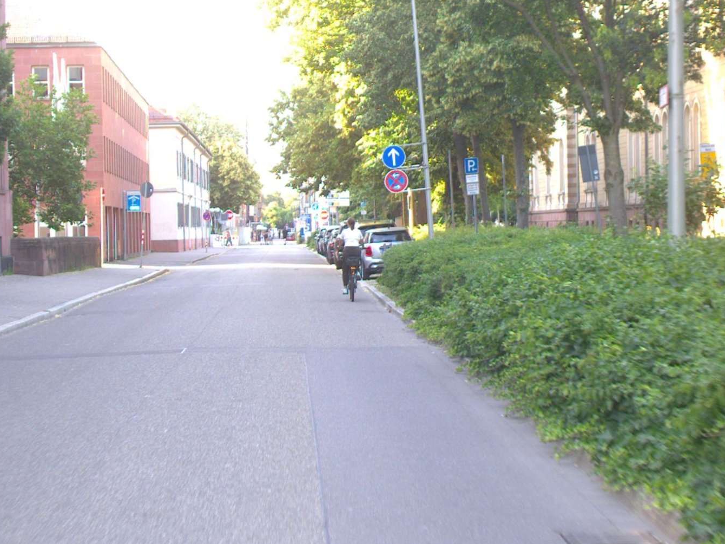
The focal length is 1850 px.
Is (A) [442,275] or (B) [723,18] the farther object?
(A) [442,275]

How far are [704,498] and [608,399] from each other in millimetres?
2351

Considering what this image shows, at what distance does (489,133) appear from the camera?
57631 mm

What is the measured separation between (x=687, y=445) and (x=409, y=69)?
46.5 metres

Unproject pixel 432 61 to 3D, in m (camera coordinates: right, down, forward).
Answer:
(2.06, -6.16, 54.58)

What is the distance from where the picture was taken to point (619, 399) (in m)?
11.5

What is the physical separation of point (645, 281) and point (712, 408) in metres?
4.49

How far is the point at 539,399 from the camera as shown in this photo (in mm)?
14460

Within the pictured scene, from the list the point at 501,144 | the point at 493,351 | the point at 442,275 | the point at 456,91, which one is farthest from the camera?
the point at 501,144

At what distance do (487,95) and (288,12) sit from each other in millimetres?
26034

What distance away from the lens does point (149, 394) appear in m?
17.1

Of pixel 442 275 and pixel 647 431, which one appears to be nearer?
pixel 647 431

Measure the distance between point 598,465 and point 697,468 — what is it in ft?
7.45

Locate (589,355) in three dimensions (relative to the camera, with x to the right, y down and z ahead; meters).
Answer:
(1.65, 0.60, 13.52)

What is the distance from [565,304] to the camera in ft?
46.0

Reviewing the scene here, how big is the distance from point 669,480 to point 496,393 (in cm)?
704

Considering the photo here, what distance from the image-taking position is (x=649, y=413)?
1136 centimetres

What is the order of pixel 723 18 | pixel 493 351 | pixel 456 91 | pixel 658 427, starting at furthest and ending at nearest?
pixel 456 91 > pixel 723 18 > pixel 493 351 > pixel 658 427

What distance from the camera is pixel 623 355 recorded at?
11.9m

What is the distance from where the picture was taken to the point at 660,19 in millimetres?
27538

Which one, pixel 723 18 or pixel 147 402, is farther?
pixel 723 18

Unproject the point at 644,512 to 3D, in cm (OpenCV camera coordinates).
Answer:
(157, 134, 1044)

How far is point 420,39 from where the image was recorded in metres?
54.6
